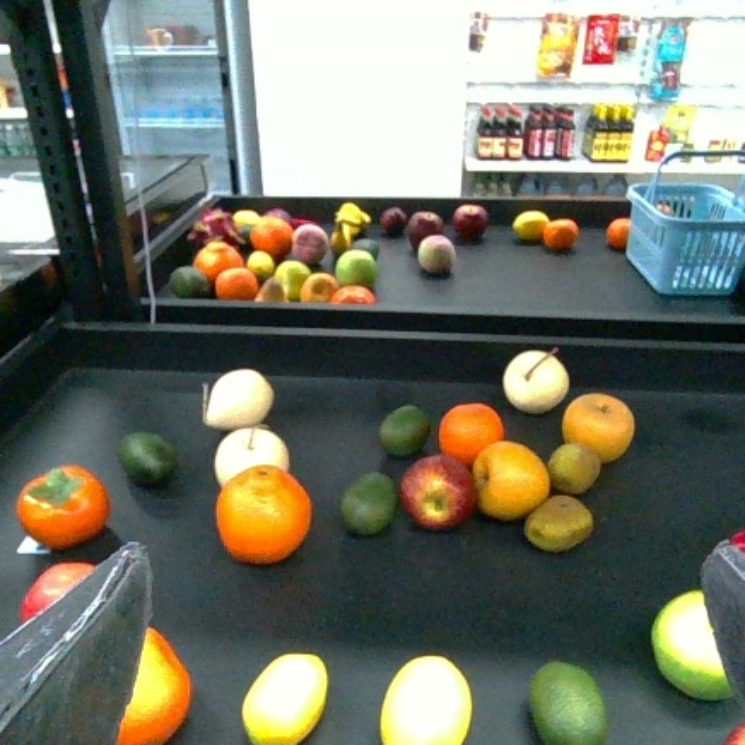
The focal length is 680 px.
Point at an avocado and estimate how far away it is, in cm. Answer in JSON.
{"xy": [568, 708], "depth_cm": 50.6}
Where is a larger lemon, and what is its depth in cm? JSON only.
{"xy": [424, 711], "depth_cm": 49.4}
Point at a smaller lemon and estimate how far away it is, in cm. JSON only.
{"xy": [282, 701], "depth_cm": 51.0}
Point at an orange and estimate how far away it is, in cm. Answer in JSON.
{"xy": [262, 513], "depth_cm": 66.0}
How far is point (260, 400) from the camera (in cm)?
89.2
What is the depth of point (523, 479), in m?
0.731
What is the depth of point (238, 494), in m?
0.669
